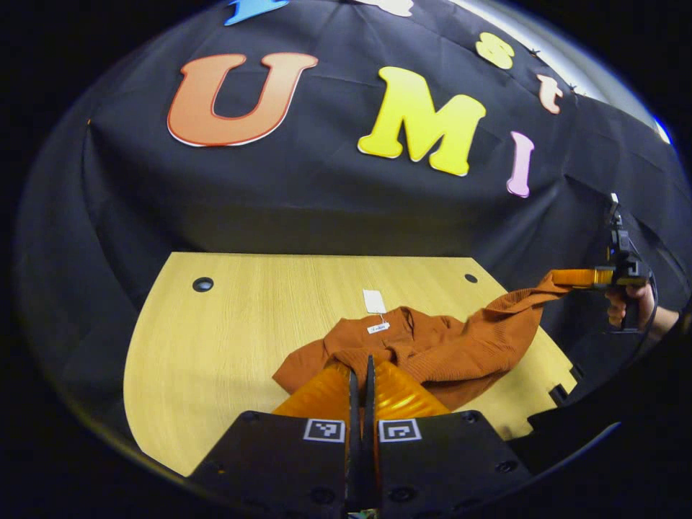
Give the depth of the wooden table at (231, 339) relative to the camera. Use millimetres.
Close to 354 mm.

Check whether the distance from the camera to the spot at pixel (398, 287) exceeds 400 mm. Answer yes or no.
yes

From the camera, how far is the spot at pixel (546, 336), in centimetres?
I'd estimate 46.0 cm.

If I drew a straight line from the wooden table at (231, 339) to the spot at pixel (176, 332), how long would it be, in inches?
Roughly 4.6 in in a straight line.

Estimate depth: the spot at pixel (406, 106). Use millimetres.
Approximately 411 mm.

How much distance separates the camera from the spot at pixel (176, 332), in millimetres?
Roughly 325 mm.

